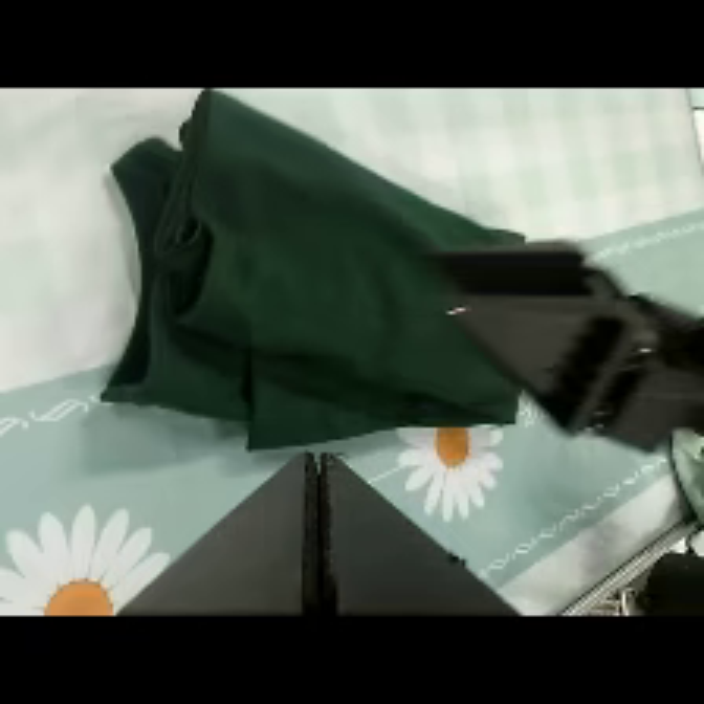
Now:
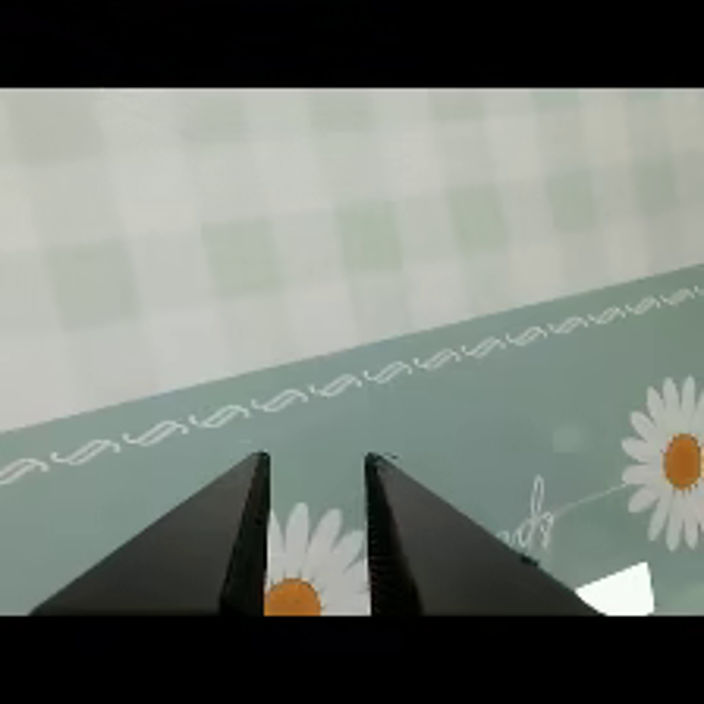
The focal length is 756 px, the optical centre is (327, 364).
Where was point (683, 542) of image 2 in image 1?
[456, 513]
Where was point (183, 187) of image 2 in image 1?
out of view
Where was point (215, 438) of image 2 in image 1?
out of view
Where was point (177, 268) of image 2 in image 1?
out of view
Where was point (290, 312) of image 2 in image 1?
[64, 322]
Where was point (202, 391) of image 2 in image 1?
out of view
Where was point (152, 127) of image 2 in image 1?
out of view
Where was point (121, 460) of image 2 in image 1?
out of view
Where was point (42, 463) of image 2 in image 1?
out of view
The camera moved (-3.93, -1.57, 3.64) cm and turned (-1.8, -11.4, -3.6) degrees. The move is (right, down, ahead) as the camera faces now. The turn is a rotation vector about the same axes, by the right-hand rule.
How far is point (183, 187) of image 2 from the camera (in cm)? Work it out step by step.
Match in image 1: out of view, so can't triangulate
Depth by eye: about 38.6 cm
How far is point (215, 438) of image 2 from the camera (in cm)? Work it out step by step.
Match in image 1: out of view, so can't triangulate
Depth by eye: about 39.5 cm
